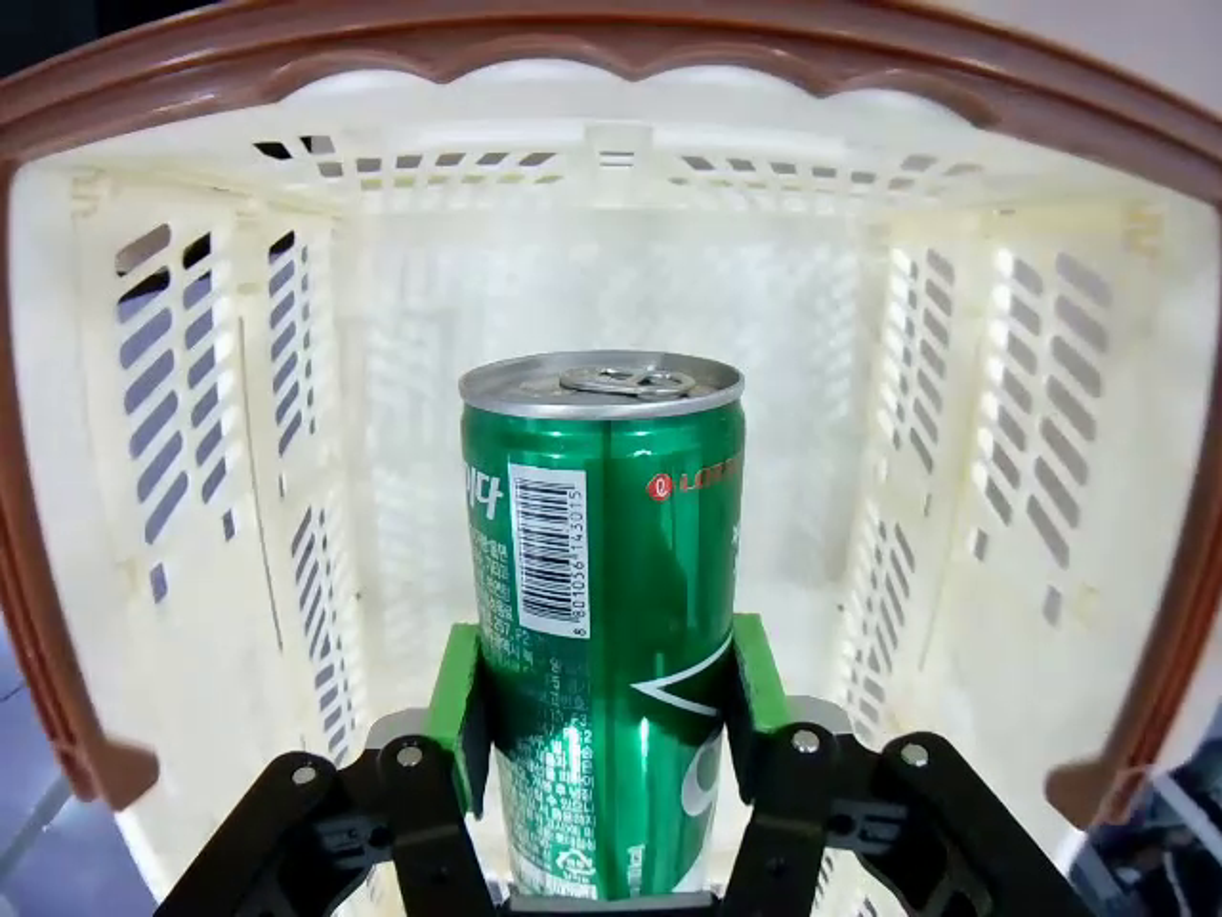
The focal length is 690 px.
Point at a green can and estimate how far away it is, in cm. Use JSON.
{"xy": [604, 453], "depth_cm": 10.5}
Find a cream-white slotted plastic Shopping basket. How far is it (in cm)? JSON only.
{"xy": [287, 214], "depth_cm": 21.7}
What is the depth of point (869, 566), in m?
0.295
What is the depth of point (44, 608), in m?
0.105
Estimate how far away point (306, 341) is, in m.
0.250
